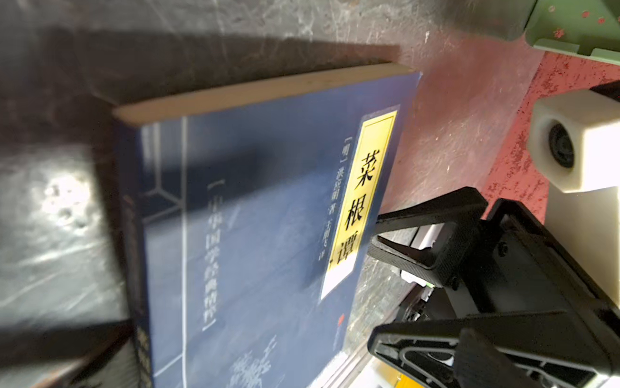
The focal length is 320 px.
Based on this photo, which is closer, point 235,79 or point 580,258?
point 235,79

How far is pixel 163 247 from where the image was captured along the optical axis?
0.233 ft

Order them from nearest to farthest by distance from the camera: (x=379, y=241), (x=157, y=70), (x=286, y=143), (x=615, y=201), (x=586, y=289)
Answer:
(x=157, y=70)
(x=286, y=143)
(x=615, y=201)
(x=586, y=289)
(x=379, y=241)

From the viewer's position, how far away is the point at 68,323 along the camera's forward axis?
0.255 feet

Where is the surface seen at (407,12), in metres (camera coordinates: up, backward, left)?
(0.077, -0.140, -0.044)

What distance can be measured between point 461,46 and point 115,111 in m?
0.226

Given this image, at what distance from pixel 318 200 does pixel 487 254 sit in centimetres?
13.6

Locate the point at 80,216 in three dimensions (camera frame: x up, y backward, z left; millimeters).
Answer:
(-4, -69, 50)

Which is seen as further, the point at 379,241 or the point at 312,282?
the point at 379,241

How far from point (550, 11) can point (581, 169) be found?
0.322 m

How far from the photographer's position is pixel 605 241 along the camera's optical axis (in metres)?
0.141

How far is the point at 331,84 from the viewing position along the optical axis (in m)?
0.100

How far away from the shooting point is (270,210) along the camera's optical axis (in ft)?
0.320

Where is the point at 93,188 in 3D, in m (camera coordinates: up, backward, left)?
(0.001, -0.068, 0.047)

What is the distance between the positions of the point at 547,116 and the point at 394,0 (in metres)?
0.078

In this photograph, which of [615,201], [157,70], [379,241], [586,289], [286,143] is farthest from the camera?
[379,241]

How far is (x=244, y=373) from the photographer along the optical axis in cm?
13.4

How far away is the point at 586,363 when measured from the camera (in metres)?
0.122

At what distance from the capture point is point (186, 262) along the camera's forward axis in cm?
7.9

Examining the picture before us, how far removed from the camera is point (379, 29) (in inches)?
5.07

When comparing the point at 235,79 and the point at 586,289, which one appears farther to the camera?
the point at 586,289

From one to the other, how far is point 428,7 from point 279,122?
0.390ft
